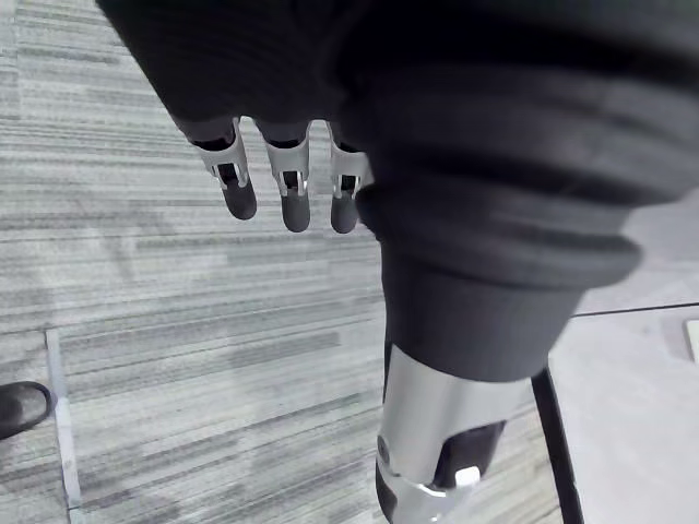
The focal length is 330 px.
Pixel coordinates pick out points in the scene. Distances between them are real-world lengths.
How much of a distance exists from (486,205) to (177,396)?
22.74 inches

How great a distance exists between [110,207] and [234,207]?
1.472ft

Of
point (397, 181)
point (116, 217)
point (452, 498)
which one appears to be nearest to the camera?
point (397, 181)

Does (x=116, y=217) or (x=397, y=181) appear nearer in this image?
(x=397, y=181)

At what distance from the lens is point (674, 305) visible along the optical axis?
0.751m

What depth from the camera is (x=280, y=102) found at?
0.083 m

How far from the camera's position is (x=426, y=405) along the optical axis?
0.224 ft

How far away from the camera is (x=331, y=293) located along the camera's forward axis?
0.637 m

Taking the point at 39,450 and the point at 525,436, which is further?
the point at 525,436

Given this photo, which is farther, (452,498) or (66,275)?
(66,275)

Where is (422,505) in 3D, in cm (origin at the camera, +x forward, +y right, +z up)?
(8.2, 1.6, -5.9)

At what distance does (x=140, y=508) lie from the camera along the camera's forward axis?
463 mm

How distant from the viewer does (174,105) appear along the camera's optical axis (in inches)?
3.67

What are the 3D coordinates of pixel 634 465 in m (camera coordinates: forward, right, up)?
(0.811, 0.689, -0.486)

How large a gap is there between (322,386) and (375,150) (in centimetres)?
59.6

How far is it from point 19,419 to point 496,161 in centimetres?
57.8

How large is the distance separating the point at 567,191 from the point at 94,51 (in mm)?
747

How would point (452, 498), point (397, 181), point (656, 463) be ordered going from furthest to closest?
point (656, 463)
point (452, 498)
point (397, 181)

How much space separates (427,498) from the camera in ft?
0.262

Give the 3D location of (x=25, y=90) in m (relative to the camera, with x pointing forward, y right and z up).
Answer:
(0.478, -0.494, 0.269)

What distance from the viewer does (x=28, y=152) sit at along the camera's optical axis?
1.541 feet

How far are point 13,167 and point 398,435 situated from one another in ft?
2.151

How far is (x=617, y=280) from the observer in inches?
2.53
